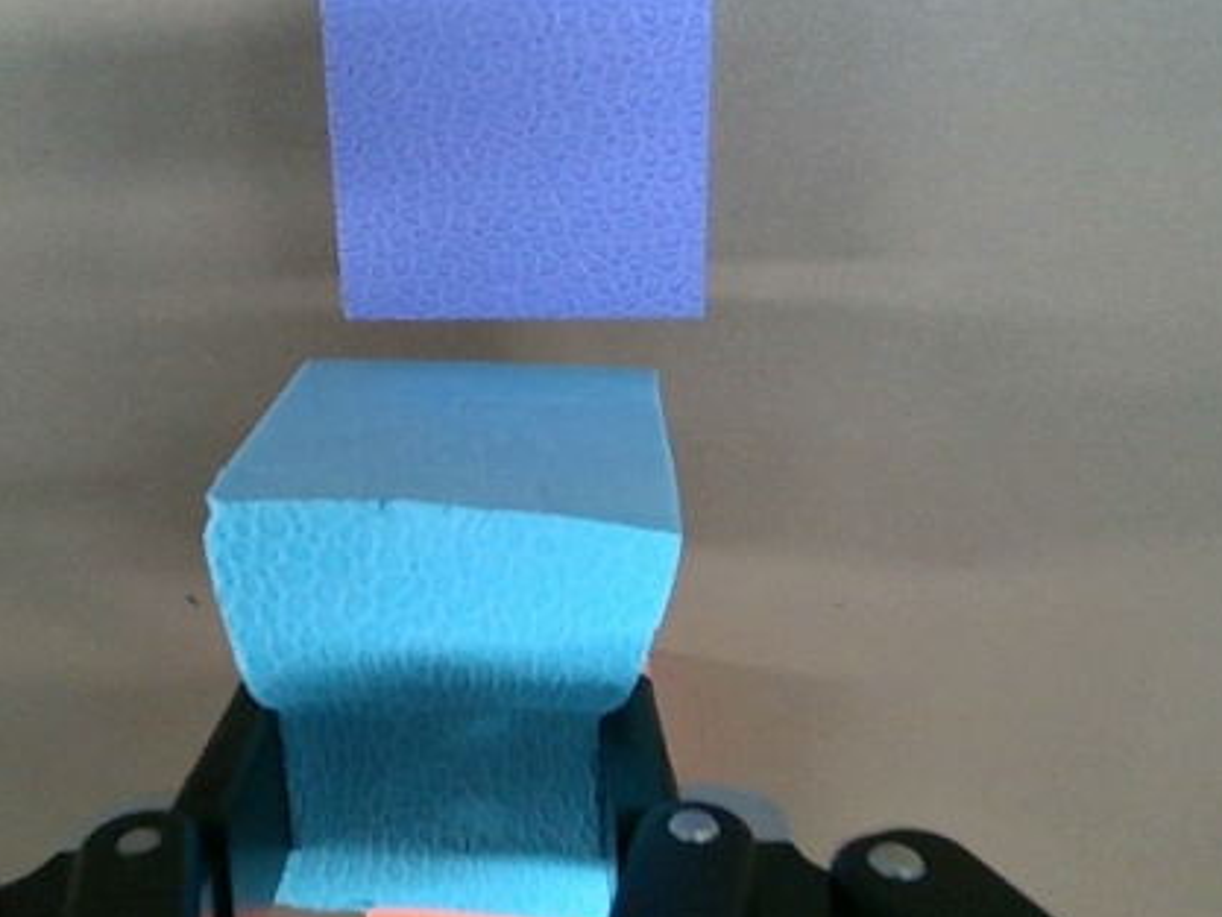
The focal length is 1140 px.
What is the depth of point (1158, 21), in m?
0.226
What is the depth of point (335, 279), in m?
0.254
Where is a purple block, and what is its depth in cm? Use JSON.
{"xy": [517, 86], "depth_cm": 17.6}
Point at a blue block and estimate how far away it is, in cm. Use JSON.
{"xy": [443, 540], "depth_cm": 14.0}
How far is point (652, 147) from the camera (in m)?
0.177
